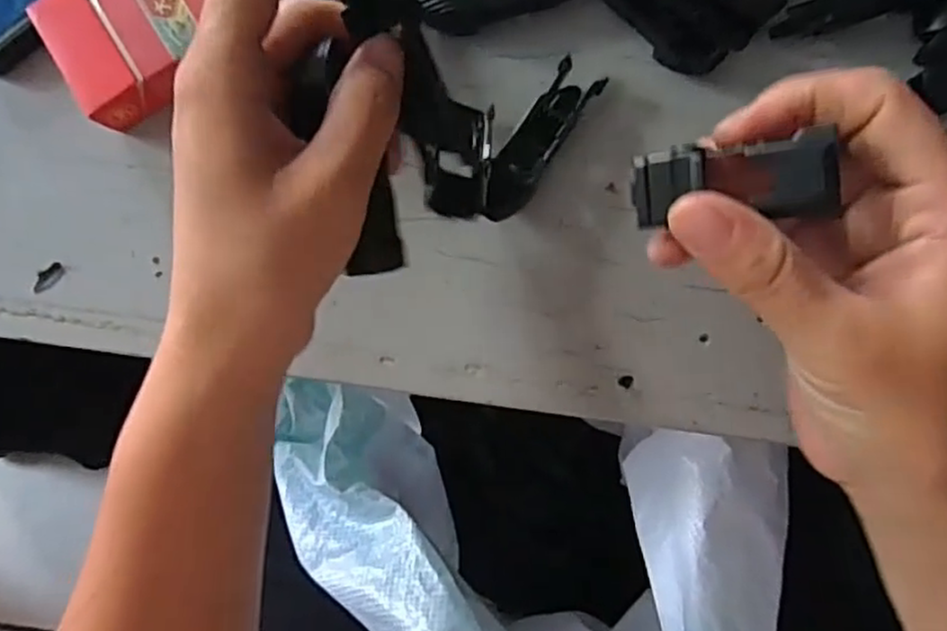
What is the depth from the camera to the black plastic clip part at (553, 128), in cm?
28.2
